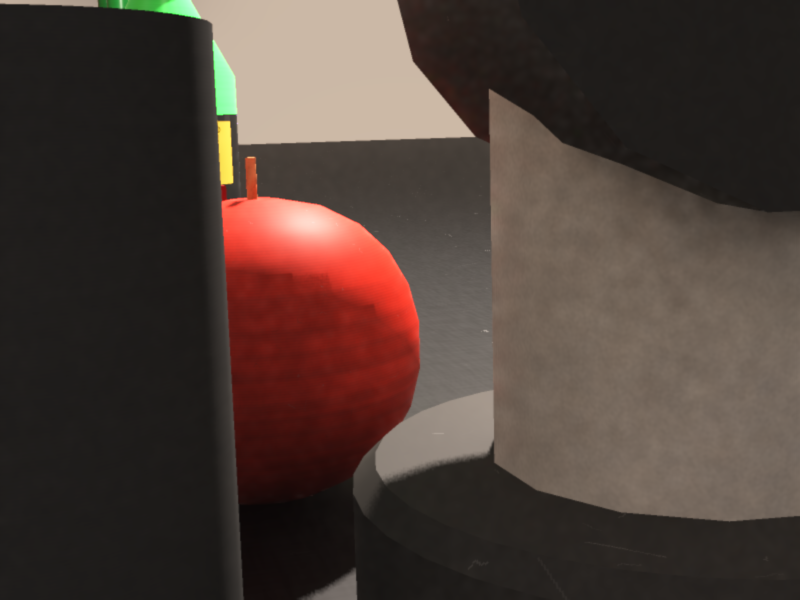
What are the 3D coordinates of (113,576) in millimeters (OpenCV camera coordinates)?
(-39, 37, 148)

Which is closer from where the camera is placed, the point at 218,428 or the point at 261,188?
the point at 218,428

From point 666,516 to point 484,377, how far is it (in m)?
0.238

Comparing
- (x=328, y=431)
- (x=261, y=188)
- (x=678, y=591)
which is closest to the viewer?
(x=678, y=591)

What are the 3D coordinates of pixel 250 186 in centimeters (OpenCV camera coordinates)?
(-3.7, -2.8, 26.9)

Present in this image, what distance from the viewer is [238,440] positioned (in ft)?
0.790

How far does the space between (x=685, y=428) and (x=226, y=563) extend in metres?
0.072

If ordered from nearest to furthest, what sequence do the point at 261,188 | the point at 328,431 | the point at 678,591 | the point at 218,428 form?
the point at 678,591 < the point at 218,428 < the point at 328,431 < the point at 261,188

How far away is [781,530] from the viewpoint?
0.506 feet

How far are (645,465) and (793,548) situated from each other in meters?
0.023

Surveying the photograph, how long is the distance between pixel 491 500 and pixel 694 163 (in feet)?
0.208

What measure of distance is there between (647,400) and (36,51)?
9.5cm

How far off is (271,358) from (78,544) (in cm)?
9.5

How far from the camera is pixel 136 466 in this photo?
0.149 metres

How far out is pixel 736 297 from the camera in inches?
6.01

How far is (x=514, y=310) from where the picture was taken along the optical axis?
176 millimetres

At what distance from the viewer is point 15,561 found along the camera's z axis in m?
0.141

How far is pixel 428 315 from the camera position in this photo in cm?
52.6

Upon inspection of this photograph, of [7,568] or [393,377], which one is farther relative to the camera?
[393,377]

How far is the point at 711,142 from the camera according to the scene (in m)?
0.134

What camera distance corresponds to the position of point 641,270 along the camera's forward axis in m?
0.156

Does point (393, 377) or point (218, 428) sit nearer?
point (218, 428)

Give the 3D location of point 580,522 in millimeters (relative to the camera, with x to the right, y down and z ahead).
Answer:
(26, 32, 159)
